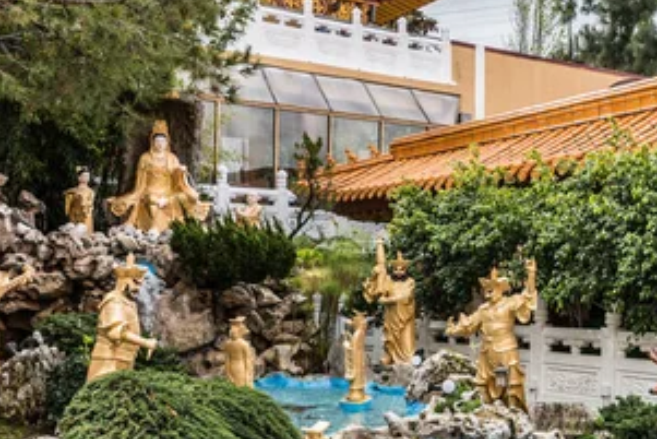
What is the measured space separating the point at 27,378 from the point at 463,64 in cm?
1643

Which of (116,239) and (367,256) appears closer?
(116,239)

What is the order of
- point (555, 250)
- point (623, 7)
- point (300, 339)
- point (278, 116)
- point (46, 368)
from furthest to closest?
1. point (623, 7)
2. point (278, 116)
3. point (300, 339)
4. point (555, 250)
5. point (46, 368)

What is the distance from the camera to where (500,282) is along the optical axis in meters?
10.1

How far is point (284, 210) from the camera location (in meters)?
16.9

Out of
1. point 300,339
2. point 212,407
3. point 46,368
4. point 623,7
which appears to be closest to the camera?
point 212,407

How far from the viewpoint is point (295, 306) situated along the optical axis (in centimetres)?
1392

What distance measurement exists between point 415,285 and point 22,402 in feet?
21.1

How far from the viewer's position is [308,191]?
17.4 m

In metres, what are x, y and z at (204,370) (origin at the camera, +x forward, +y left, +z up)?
(12.82, 1.67, -2.04)

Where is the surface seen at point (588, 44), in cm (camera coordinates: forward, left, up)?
(3051, -850, 572)

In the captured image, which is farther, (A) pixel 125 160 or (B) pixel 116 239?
(A) pixel 125 160

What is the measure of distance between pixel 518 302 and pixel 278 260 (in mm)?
4390

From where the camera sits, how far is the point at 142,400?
6.89 m

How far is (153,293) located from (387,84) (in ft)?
34.4

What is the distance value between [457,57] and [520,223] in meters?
12.0

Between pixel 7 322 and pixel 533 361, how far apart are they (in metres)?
6.60

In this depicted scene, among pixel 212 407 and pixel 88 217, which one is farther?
pixel 88 217

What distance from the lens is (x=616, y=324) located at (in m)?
10.8

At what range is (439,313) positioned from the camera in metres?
14.2

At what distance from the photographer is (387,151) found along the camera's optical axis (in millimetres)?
20315

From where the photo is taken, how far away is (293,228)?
1696cm

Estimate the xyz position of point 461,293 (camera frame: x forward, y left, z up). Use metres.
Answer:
(13.44, -1.93, -1.07)
